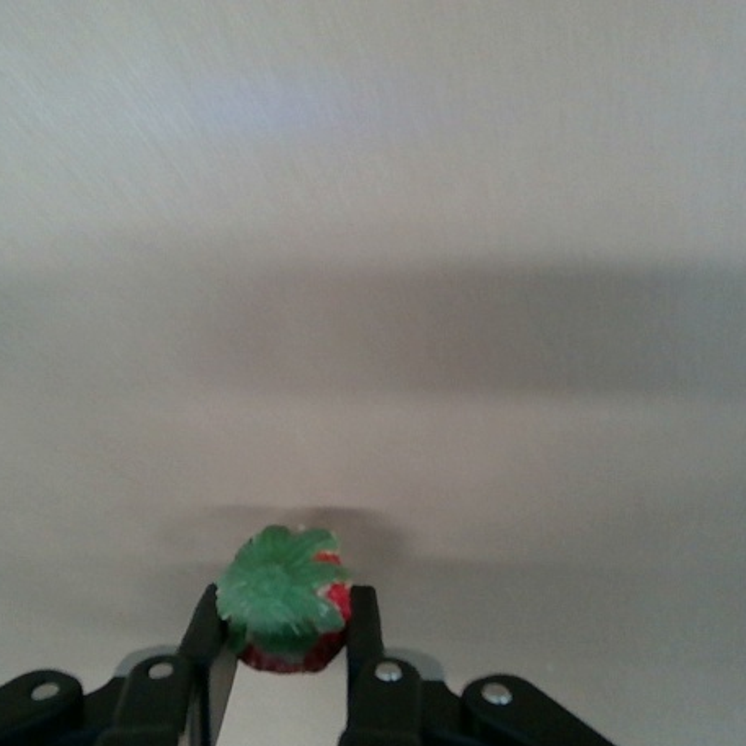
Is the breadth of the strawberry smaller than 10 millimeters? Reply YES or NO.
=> NO
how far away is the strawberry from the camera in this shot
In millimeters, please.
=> It's 133 millimeters away.
